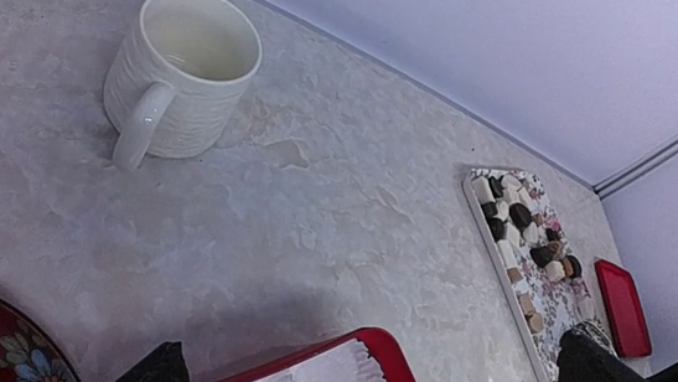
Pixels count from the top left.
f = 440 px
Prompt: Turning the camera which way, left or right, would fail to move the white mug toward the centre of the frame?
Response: Right.

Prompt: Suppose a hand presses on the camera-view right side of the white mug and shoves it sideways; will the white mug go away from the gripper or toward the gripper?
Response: Away from the gripper.

